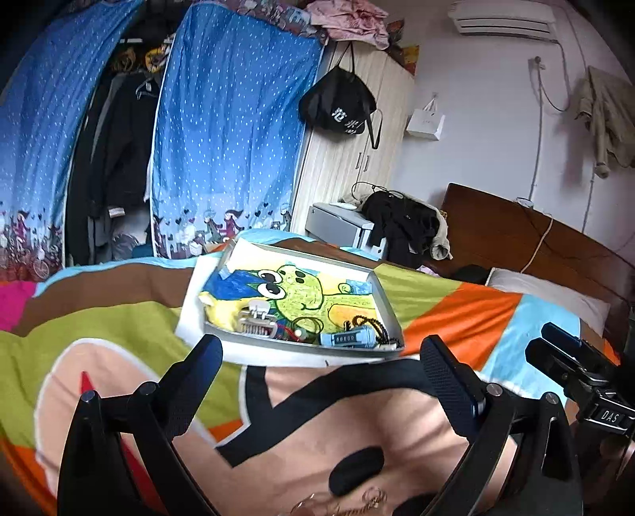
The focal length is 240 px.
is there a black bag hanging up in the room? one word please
yes
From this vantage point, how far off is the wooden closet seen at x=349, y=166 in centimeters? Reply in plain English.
The z-distance from the camera to the wooden closet seen at x=349, y=166 is 125.8 cm.
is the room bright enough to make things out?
yes, the room is well lit and most things are easy to see.
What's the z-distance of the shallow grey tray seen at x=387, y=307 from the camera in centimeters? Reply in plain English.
The range from the camera to the shallow grey tray seen at x=387, y=307 is 50.7 cm.
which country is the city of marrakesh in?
morocco
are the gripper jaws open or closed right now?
wide open
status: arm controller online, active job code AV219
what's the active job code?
the active job code is AV219.
